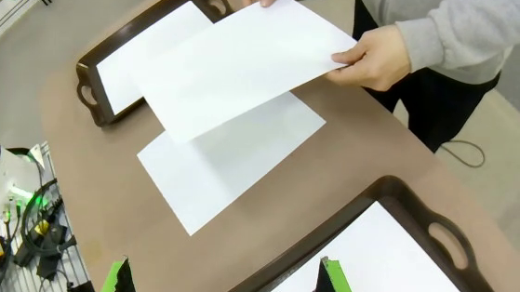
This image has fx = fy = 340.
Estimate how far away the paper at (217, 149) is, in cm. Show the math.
Physical span ~ 28.8 cm
Opposite edges: (163, 195), (287, 93)
Span in pixels = sqrt((287 - 163)**2 + (195 - 93)**2) = 161 px
Depth = focal length * physical span / span in pixels = 340 * 28.8 / 161 = 60.8 cm
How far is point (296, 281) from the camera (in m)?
0.45
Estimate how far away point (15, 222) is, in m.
0.83
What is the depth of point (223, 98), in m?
0.44
